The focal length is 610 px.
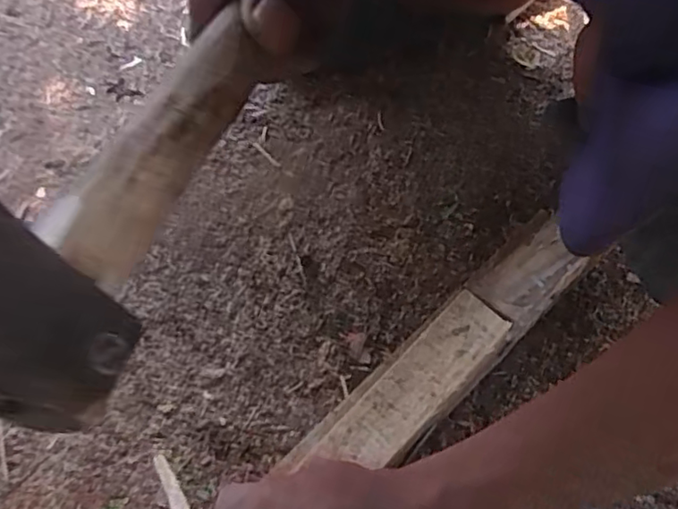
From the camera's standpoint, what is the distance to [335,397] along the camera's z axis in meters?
0.45

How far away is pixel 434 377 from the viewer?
35.3 cm

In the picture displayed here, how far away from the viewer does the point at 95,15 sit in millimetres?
724

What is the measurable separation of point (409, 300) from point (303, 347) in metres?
0.09

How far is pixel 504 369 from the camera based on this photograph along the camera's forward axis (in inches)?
17.33

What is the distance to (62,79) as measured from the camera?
670mm

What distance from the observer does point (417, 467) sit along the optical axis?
28.9cm

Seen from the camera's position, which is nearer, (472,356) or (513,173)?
(472,356)

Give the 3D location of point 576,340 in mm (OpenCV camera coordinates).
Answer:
(183, 66, 445)

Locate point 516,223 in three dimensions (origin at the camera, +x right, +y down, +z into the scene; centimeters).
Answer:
(15.3, -2.7, 50.7)

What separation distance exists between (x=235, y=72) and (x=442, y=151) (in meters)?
0.38

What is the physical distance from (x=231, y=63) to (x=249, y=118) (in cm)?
41.0

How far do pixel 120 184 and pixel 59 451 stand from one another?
36.7cm

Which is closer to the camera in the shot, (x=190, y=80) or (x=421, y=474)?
(x=190, y=80)

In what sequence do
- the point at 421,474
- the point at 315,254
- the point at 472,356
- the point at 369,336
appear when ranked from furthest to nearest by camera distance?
the point at 315,254, the point at 369,336, the point at 472,356, the point at 421,474

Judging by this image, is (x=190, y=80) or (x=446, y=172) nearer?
(x=190, y=80)

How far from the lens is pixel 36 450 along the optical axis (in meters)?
0.47

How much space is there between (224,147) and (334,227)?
0.457 ft

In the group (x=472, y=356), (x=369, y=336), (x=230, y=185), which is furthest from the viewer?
(x=230, y=185)

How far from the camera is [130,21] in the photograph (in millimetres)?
711

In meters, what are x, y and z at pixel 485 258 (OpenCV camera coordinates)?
(0.123, 0.003, 0.495)

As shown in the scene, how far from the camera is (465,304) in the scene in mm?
377

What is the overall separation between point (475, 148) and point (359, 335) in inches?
8.32
